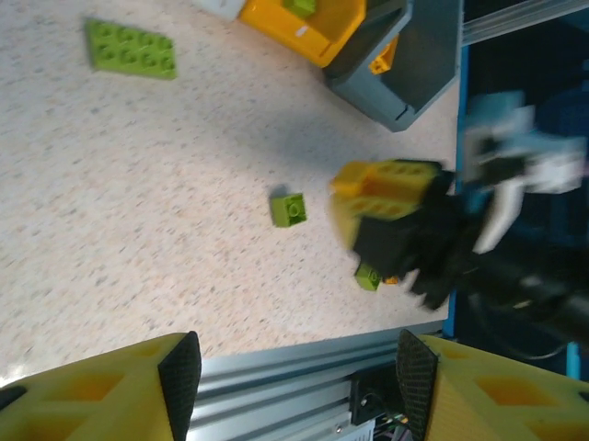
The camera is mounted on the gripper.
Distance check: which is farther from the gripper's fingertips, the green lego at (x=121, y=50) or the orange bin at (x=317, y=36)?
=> The orange bin.
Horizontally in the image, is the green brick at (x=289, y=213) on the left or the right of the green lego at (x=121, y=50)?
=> Right.
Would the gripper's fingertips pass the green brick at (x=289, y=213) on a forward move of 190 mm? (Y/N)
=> N.
